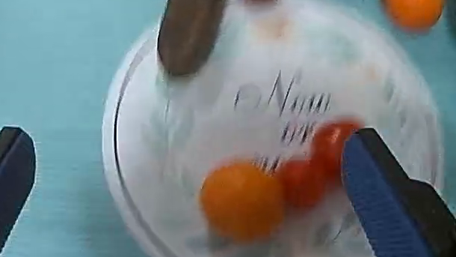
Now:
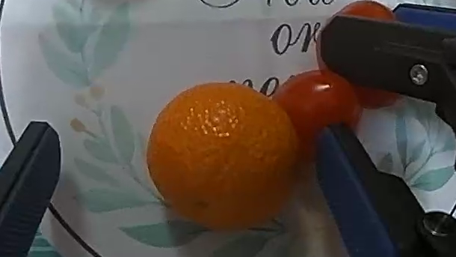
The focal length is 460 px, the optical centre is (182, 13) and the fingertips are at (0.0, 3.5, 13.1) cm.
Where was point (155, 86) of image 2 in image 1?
[207, 159]
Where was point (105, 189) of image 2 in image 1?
[176, 216]
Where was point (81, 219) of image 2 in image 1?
[161, 233]
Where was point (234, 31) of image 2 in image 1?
[257, 128]
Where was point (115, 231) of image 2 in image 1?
[180, 241]
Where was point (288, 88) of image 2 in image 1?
[285, 166]
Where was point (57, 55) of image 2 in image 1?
[151, 138]
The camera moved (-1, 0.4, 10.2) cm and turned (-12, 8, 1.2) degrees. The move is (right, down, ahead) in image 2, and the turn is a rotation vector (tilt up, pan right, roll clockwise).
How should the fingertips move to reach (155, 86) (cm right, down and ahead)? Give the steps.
Match in image 1: (207, 159)
Lens distortion: too large to triangulate
Depth by eye ≈ 14.2 cm
Right of the camera = (x - centre x) · depth / focal length = (155 - 182) · 14.2 / 460 = -0.8 cm
Down from the camera = (y - centre y) · depth / focal length = (86 - 13) · 14.2 / 460 = 2.3 cm
Offset = (right, down, depth) - fingertips = (-0.8, 2.3, 14.2) - (0.0, 3.5, 13.1) = (-0.8, -1.2, 1.1) cm
Between the fingers? maybe
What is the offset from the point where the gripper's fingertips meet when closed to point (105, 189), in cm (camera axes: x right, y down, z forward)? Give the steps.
Match in image 1: (176, 216)
Lens distortion: too large to triangulate
Depth by eye ≈ 12.4 cm
Right of the camera ≈ -2.2 cm
Down from the camera ≈ 5.1 cm
Offset = (right, down, depth) - fingertips = (-2.2, 5.1, 12.4) - (0.0, 3.5, 13.1) = (-2.2, 1.6, -0.7) cm
Between the fingers? maybe
